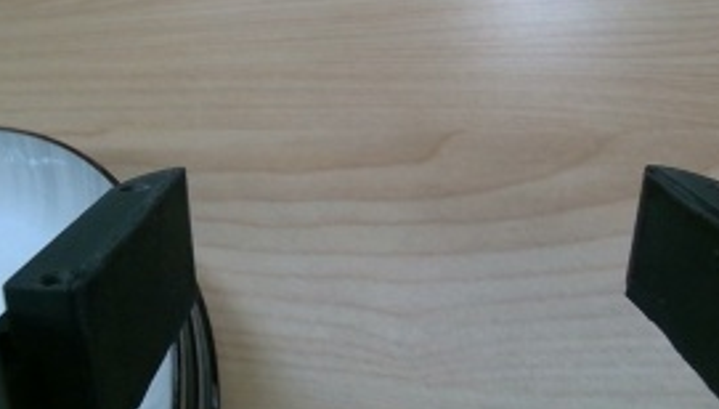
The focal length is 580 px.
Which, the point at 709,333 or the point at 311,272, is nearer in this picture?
the point at 709,333

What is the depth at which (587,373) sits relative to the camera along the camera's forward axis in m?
0.154

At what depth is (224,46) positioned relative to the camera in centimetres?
24.2

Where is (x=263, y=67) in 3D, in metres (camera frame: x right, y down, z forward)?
(-0.039, -0.056, 0.231)

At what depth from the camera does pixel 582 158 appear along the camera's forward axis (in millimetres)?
187

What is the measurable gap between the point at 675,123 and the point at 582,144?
3.2 centimetres

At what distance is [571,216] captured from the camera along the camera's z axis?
17.7 centimetres

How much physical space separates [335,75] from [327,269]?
8.2cm

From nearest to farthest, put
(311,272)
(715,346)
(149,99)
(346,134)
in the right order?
(715,346) → (311,272) → (346,134) → (149,99)

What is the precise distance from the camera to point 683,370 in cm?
15.1

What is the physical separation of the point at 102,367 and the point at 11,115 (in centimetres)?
21.5

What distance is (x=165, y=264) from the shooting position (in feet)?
0.280

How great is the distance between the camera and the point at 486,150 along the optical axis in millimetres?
194

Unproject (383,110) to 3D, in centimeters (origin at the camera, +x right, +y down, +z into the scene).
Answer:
(0.9, -3.5, 21.0)

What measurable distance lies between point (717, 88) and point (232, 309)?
0.176 metres

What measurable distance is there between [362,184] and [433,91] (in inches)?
1.84

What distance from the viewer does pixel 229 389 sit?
16.7 centimetres

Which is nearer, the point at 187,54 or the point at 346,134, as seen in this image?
the point at 346,134

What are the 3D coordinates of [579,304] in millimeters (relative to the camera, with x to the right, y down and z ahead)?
(62, 28, 163)

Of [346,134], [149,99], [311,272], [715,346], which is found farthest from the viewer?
[149,99]

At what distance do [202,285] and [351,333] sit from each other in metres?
0.051

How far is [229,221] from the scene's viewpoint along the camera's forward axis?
19.6 cm

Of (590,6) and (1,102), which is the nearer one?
(590,6)
